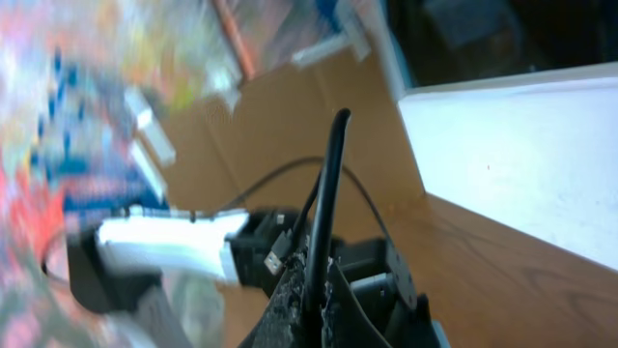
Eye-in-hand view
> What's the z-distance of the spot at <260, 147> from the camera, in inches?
About 39.7 inches.
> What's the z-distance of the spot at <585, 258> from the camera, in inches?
About 24.8 inches.
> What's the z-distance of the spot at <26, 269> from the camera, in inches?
About 36.5 inches.
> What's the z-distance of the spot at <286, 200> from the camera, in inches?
About 41.8 inches.
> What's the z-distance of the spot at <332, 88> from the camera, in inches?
About 40.3 inches.
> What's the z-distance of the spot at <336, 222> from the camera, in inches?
About 43.9 inches.
